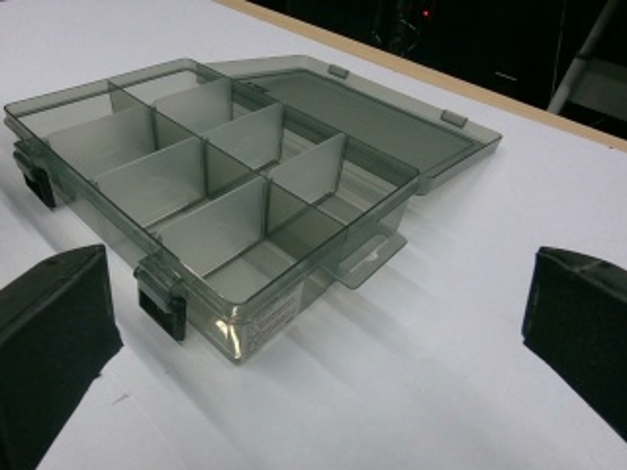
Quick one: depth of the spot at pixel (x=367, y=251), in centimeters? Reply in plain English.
The spot at pixel (x=367, y=251) sits about 18 centimeters away.
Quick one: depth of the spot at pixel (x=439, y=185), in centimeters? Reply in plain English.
The spot at pixel (x=439, y=185) sits about 28 centimeters away.
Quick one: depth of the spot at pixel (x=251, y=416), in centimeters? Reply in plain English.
The spot at pixel (x=251, y=416) sits about 16 centimeters away.
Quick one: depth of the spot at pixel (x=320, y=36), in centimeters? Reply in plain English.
The spot at pixel (x=320, y=36) sits about 56 centimeters away.
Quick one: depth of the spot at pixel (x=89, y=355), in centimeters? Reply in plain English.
The spot at pixel (x=89, y=355) sits about 7 centimeters away.
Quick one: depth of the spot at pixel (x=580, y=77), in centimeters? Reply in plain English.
The spot at pixel (x=580, y=77) sits about 147 centimeters away.
